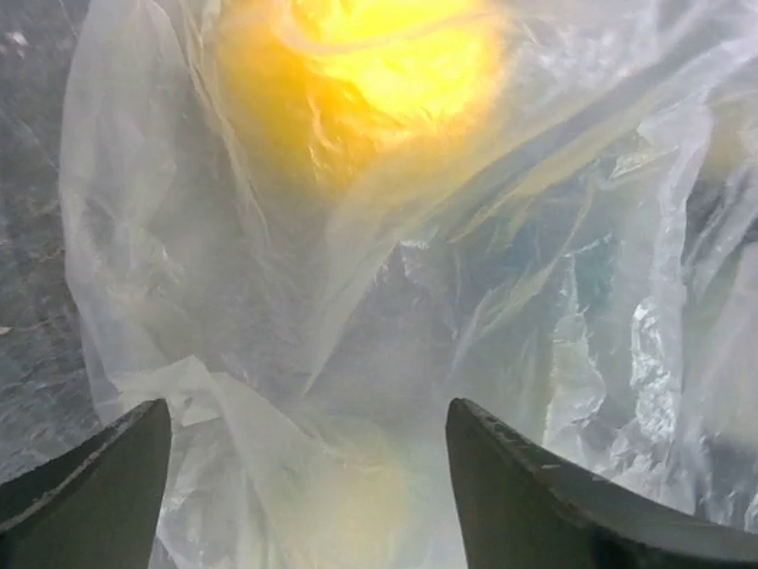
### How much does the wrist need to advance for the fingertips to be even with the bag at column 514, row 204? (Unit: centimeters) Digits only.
7.8

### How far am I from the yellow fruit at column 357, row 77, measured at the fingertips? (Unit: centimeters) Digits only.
9.8

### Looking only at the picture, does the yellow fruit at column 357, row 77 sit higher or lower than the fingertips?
higher

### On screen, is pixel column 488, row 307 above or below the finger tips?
above

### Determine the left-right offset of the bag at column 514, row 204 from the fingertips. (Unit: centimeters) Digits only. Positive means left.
-6.7

